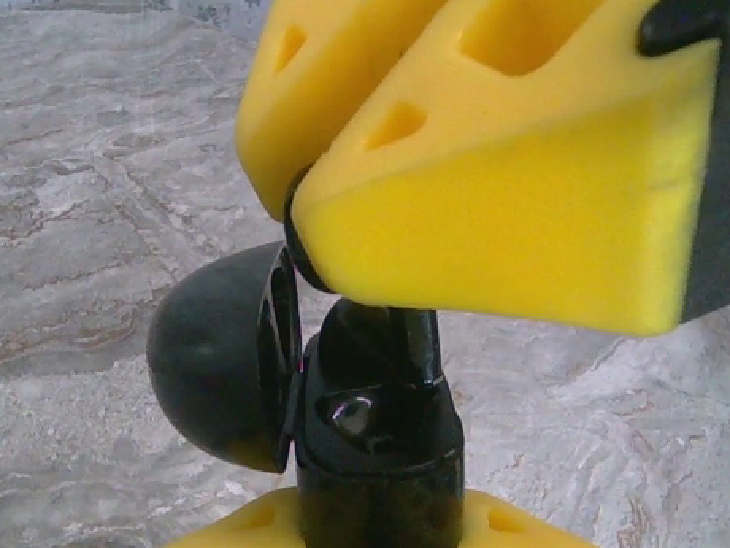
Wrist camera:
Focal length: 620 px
the spot at pixel x=62, y=423 range from camera: 276 mm
distance camera to the spot at pixel x=129, y=493: 258 mm
the spot at pixel x=172, y=259 range from camera: 380 mm
straight-line distance the spot at pixel x=102, y=42 to the spot at pixel x=62, y=423: 440 mm
extra depth of the spot at pixel x=102, y=42 over the spot at pixel x=718, y=542: 276 mm
distance camera to the spot at pixel x=172, y=345: 69 mm
the spot at pixel x=670, y=299 camera distance: 61 mm
d(the spot at pixel x=718, y=542, the spot at pixel x=129, y=493): 295 mm
